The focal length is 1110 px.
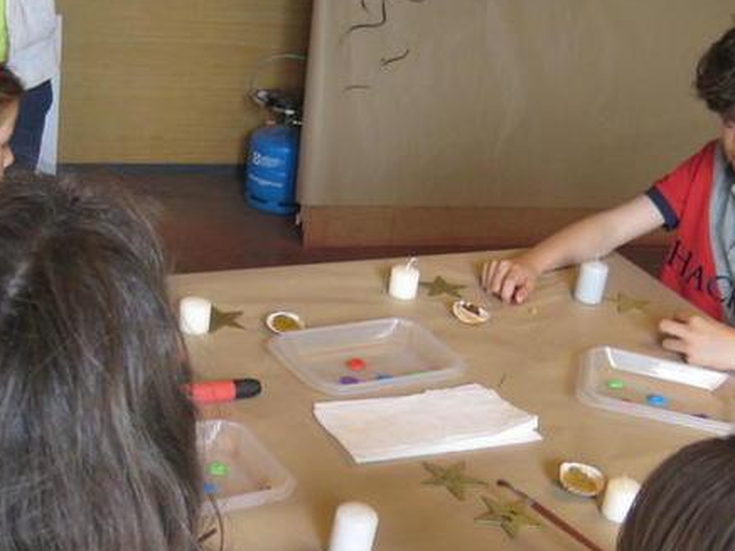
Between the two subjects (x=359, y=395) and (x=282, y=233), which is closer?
(x=359, y=395)

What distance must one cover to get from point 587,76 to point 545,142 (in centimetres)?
26

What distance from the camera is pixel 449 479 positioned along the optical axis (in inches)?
48.0

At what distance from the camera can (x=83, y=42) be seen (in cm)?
388

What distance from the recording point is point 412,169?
3677mm

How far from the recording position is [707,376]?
156cm

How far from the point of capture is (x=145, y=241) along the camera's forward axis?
2.62ft

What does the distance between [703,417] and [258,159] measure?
2600mm

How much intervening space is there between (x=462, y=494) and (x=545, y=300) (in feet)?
2.03

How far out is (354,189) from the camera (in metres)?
3.62

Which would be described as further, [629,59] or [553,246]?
[629,59]

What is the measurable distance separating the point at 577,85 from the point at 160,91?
4.94 ft

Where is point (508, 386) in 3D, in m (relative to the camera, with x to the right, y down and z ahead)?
(0.19, 0.15, 1.46)

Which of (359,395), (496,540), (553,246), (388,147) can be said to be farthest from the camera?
(388,147)

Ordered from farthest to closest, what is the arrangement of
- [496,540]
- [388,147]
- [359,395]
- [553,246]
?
1. [388,147]
2. [553,246]
3. [359,395]
4. [496,540]

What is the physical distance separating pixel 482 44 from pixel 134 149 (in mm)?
1384

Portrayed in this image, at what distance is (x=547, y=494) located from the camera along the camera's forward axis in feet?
4.03

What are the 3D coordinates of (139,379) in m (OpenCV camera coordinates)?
(-0.16, 0.07, 0.76)

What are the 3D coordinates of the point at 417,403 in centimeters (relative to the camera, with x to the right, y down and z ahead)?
(6, 16, 137)

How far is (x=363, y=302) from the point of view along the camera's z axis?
64.7 inches

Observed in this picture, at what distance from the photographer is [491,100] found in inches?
145

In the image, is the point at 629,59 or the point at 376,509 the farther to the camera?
the point at 629,59

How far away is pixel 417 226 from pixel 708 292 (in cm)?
191
